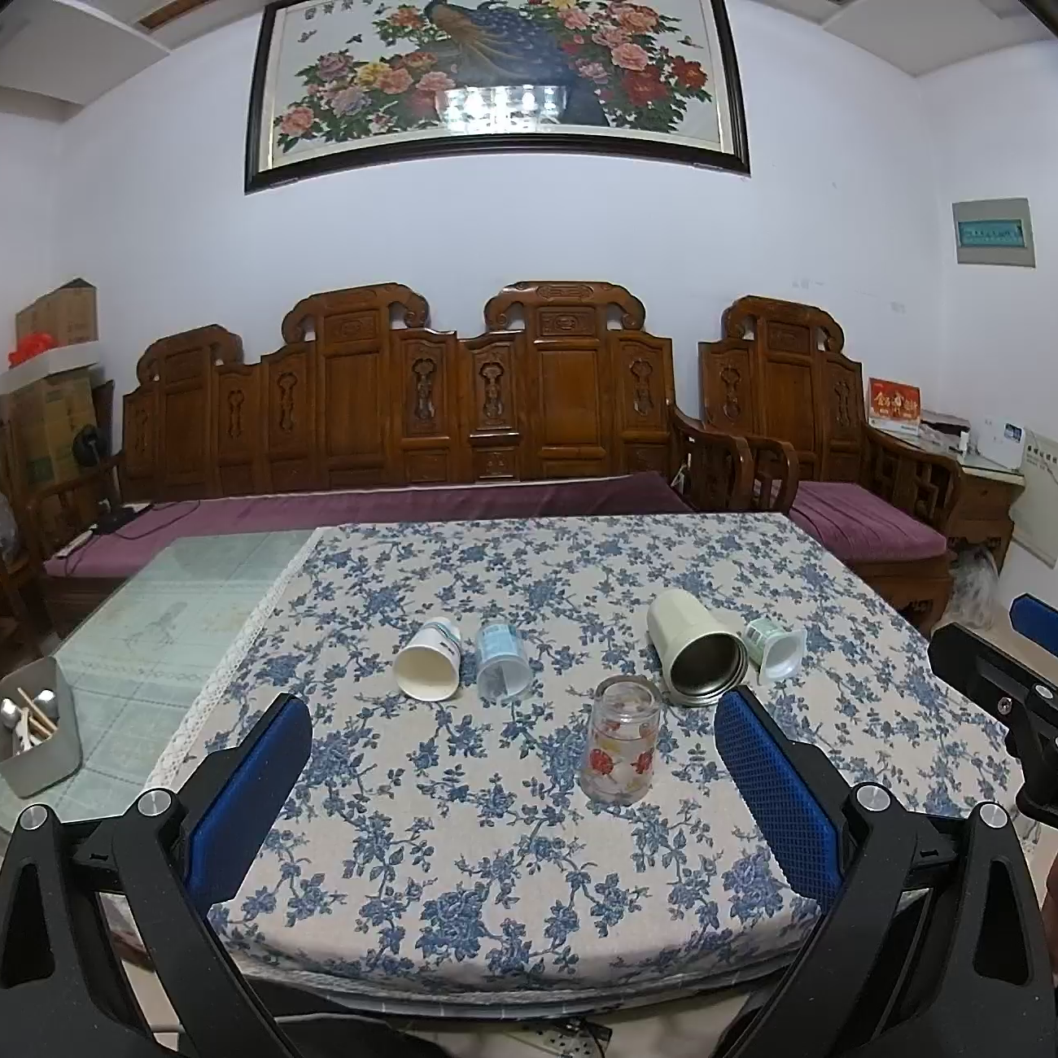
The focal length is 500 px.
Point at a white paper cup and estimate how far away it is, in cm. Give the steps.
Position in the image: (427, 666)
Endpoints: (397, 655), (459, 660)
Size in pixels = √((459 - 397)² + (660 - 655)²) = 62 px
Actual size ≈ 6.6 cm
Distance from the camera = focal length · actual size / size in pixels = 500 · 6.6 / 62 = 53.2 cm
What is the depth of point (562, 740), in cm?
46.3
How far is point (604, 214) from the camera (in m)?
1.367
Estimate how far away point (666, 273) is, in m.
1.443
